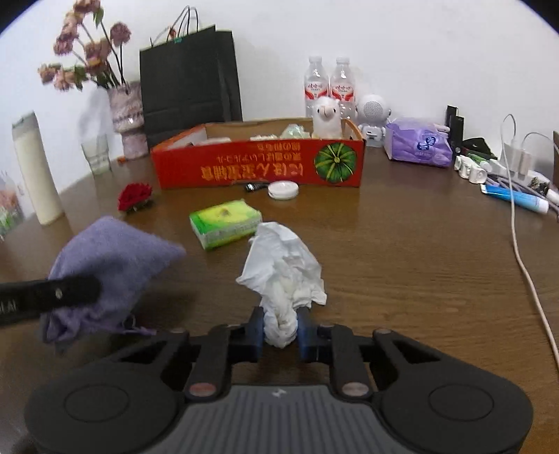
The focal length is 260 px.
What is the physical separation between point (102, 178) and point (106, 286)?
1.807 feet

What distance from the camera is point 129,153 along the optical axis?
0.636 metres

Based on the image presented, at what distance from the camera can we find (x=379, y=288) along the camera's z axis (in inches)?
7.58

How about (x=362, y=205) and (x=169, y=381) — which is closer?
(x=169, y=381)

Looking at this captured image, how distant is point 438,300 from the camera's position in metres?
0.175

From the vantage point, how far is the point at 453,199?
0.320 m

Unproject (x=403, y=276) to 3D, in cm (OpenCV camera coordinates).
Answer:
(10.4, 2.1, 20.1)

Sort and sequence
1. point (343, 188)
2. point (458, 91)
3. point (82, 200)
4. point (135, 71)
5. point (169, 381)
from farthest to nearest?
point (135, 71) > point (458, 91) > point (82, 200) > point (343, 188) > point (169, 381)

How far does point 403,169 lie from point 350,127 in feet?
0.403

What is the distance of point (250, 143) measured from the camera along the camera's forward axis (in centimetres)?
32.8

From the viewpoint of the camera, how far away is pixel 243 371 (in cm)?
14.4

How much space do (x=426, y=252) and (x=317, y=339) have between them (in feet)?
0.608

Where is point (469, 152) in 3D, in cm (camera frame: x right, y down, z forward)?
(45.5, -23.8, 46.9)

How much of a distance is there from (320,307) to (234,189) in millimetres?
239

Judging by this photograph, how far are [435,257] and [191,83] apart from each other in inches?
24.02

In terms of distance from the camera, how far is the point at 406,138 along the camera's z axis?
428 millimetres

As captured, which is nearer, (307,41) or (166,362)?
(166,362)

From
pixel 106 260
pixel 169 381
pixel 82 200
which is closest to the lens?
pixel 169 381

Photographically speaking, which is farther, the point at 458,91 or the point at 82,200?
the point at 458,91

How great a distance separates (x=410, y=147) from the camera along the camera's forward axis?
1.405ft

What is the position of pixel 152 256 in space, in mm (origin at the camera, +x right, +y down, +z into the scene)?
(-92, 4, 171)

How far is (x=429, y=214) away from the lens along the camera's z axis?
0.283 metres

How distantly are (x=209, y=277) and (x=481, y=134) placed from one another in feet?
2.548
